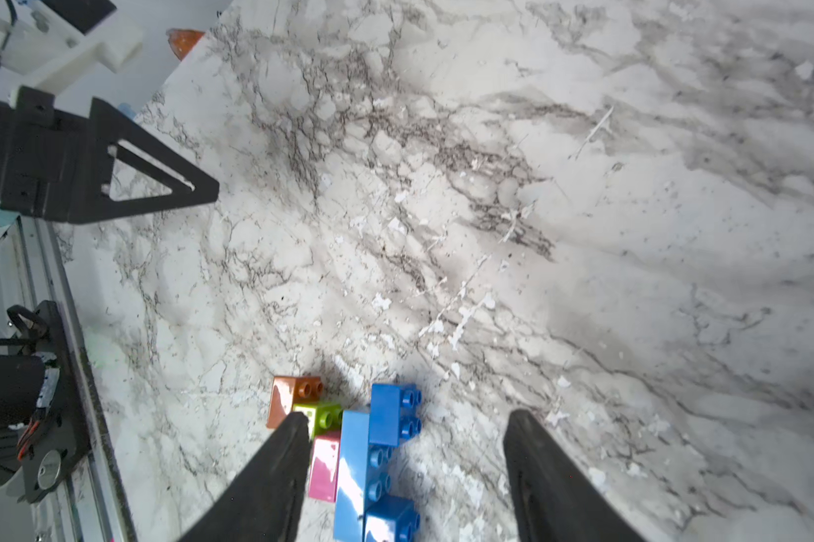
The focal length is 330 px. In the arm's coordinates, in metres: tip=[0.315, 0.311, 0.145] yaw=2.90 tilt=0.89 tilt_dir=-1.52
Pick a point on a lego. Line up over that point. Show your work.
Lego: at (391, 524)
Spot straight below the gripper: (471, 407)
Gap right in the picture ≈ -0.043 m
Gap up in the picture ≈ -0.055 m
Picture right, in the arm's axes = (cos(yaw), sin(yaw)) = (cos(2.90), sin(2.90)) = (-0.971, 0.239)
Picture up, in the arm's axes = (-sin(yaw), cos(yaw)) = (-0.239, -0.971)
Move = gap right * picture right + gap up * picture up = -0.043 * (-0.971, 0.239) + (-0.055) * (-0.239, -0.971) = (0.055, 0.043) m
Target = tip + move = (0.315, 0.311) + (0.055, 0.043) = (0.370, 0.354) m
Distance to move = sqrt(0.055^2 + 0.043^2) = 0.070 m
Lined up already (within 0.02 m)? 0.070 >= 0.02, so no
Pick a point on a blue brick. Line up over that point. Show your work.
Blue brick: at (394, 400)
Spot straight below the gripper: (471, 407)
Gap right in the picture ≈ -0.040 m
Gap up in the picture ≈ 0.004 m
Picture right, in the arm's axes = (cos(yaw), sin(yaw)) = (cos(2.90), sin(2.90)) = (-0.971, 0.239)
Picture up, in the arm's axes = (-sin(yaw), cos(yaw)) = (-0.239, -0.971)
Move = gap right * picture right + gap up * picture up = -0.040 * (-0.971, 0.239) + 0.004 * (-0.239, -0.971) = (0.038, -0.013) m
Target = tip + move = (0.315, 0.311) + (0.038, -0.013) = (0.353, 0.298) m
Distance to move = sqrt(0.038^2 + (-0.013)^2) = 0.040 m
Lined up already (within 0.02 m)? 0.040 >= 0.02, so no
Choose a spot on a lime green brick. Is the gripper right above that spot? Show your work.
Lime green brick: at (322, 412)
Spot straight below the gripper: (471, 407)
Gap right in the picture ≈ -0.095 m
Gap up in the picture ≈ -0.005 m
Picture right, in the arm's axes = (cos(yaw), sin(yaw)) = (cos(2.90), sin(2.90)) = (-0.971, 0.239)
Picture up, in the arm's axes = (-sin(yaw), cos(yaw)) = (-0.239, -0.971)
Move = gap right * picture right + gap up * picture up = -0.095 * (-0.971, 0.239) + (-0.005) * (-0.239, -0.971) = (0.093, -0.018) m
Target = tip + move = (0.315, 0.311) + (0.093, -0.018) = (0.408, 0.293) m
Distance to move = sqrt(0.093^2 + (-0.018)^2) = 0.095 m
Lined up (within 0.02 m)? 0.095 >= 0.02, so no
